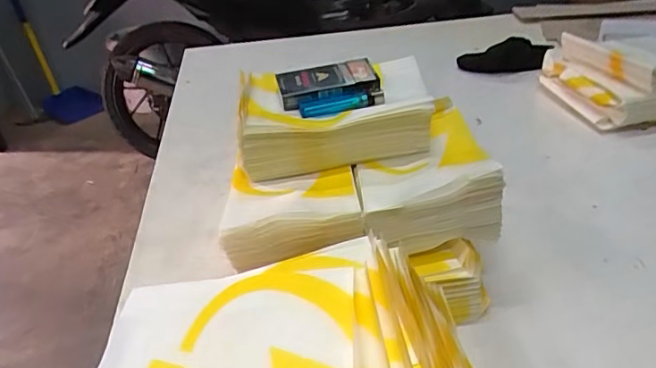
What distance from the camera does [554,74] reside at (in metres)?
0.898

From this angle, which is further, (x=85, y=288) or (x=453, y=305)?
(x=85, y=288)

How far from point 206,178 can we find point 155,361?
0.419 meters

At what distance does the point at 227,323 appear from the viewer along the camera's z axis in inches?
14.52

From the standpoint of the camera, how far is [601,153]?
72.2cm

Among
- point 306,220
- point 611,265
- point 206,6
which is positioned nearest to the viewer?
point 306,220

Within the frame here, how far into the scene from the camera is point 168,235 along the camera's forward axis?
0.608 m

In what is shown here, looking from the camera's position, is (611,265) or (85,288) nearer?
(611,265)

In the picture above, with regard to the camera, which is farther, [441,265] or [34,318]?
[34,318]

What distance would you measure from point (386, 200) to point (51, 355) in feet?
4.347

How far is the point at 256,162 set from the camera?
50.9cm

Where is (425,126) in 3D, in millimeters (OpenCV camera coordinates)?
(93, -55, 506)

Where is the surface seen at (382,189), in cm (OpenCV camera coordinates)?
(4.8, 0.5, 47.2)

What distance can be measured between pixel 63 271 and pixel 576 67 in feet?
5.141

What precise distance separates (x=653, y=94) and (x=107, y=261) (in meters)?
1.554

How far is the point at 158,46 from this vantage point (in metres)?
2.544

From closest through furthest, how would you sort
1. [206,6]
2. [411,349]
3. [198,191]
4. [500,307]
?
1. [411,349]
2. [500,307]
3. [198,191]
4. [206,6]

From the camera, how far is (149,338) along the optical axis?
368mm

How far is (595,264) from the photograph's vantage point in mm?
529

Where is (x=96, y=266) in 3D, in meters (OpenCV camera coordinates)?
(-0.735, 0.263, 1.694)

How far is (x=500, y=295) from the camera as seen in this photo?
49.0 cm

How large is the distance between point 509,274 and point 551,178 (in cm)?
20.6

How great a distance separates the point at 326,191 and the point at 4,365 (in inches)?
53.00
